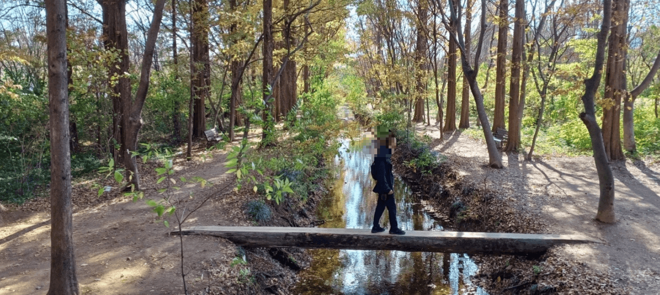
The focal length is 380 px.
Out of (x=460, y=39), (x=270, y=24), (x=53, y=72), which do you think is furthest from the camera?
(x=270, y=24)

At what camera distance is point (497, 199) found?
789 centimetres

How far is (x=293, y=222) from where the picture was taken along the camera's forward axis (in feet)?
27.0

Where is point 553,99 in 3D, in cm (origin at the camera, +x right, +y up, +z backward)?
(1233, 265, -2117)

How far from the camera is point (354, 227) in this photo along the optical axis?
28.2ft

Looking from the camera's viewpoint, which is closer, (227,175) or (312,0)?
(227,175)

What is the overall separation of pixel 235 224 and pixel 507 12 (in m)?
10.1

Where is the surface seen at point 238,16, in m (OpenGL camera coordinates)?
(-2.59, 3.71, -10.91)

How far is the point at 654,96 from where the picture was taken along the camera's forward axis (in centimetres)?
1647

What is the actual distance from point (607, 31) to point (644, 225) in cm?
318

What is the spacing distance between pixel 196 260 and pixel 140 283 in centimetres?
74

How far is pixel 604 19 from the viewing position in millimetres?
5812

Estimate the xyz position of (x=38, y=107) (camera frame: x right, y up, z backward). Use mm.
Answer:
(-7790, 1081, -10281)

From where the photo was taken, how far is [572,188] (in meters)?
8.55

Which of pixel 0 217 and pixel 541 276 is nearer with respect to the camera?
pixel 541 276

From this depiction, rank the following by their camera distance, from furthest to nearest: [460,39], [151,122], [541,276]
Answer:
[151,122], [460,39], [541,276]

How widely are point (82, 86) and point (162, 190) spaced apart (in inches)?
372

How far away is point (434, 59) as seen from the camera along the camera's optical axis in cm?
1628

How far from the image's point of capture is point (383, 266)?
6.68 metres

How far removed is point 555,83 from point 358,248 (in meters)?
13.1

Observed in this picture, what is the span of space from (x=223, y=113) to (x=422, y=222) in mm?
14261

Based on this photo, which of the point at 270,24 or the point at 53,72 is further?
the point at 270,24

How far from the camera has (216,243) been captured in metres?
5.66
